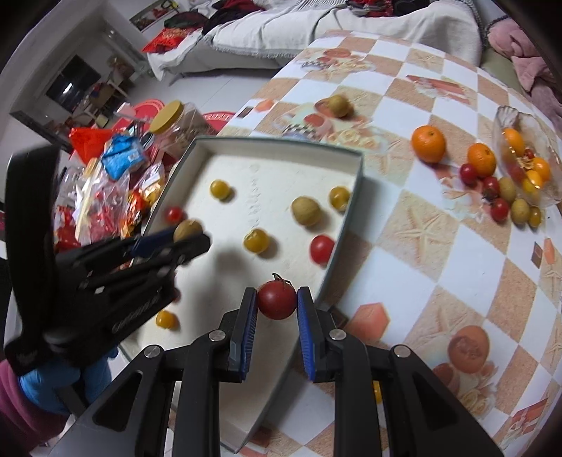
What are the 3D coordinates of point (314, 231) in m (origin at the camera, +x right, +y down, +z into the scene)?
(0.034, -0.008, 0.190)

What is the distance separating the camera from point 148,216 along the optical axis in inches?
18.85

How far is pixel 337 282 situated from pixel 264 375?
0.106 meters

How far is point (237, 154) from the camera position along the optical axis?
0.248 meters

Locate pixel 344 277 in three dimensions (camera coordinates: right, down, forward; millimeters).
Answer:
(58, 31, 173)

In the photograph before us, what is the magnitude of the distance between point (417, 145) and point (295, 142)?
0.121 metres

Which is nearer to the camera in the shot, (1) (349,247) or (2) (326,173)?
(1) (349,247)

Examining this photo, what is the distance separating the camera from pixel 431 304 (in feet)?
0.454

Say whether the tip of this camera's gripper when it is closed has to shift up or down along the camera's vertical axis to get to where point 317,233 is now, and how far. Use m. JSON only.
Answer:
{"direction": "up", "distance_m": 0.043}

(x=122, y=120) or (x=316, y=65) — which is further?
(x=122, y=120)

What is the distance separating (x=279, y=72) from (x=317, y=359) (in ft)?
1.337

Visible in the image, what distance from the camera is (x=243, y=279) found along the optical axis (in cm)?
19.9

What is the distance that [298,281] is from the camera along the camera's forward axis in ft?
0.597

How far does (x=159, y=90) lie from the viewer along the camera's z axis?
6.793ft

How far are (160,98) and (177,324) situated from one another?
109.23 inches

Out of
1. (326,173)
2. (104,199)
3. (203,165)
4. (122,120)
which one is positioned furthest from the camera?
(122,120)

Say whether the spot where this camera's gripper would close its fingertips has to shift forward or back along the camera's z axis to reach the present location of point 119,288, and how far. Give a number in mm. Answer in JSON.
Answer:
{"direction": "back", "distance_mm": 40}

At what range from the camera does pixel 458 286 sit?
0.432 feet

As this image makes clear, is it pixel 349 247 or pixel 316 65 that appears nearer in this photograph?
pixel 349 247

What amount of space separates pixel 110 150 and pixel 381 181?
70.9 cm

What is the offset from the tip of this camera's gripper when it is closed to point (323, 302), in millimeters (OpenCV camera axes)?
(39, 15, 44)

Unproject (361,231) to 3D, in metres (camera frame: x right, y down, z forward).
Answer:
(0.075, -0.008, 0.179)

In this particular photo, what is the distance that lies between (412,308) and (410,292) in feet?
0.044

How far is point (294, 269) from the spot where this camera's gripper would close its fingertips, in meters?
0.060

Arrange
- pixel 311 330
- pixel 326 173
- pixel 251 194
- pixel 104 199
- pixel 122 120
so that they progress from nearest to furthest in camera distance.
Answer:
pixel 311 330 → pixel 326 173 → pixel 251 194 → pixel 104 199 → pixel 122 120

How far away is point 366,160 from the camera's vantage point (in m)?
0.196

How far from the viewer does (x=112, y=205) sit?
45.8 cm
